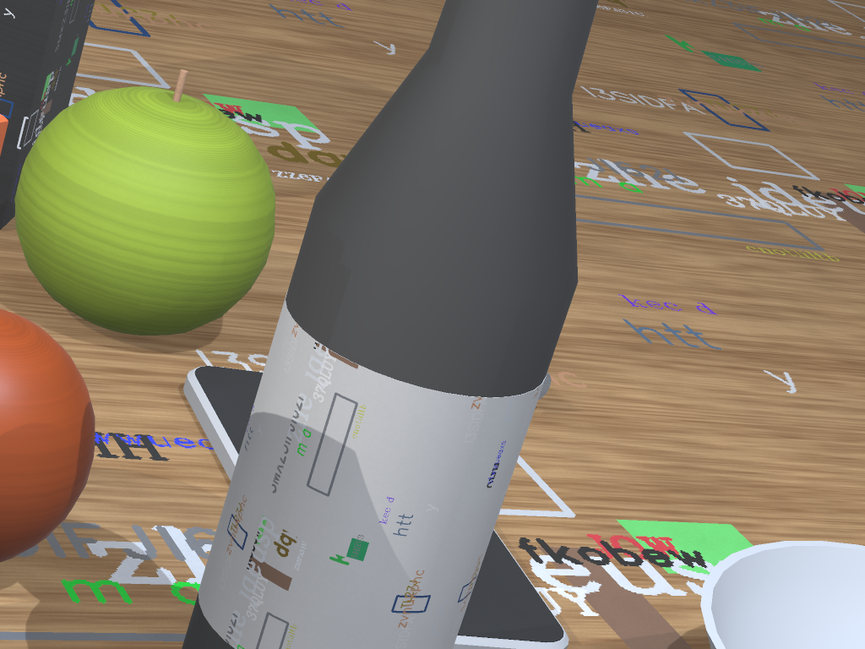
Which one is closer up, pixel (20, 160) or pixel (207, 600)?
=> pixel (207, 600)
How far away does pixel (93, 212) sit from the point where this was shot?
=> 724 mm
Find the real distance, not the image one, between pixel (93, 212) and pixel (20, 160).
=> 98 mm
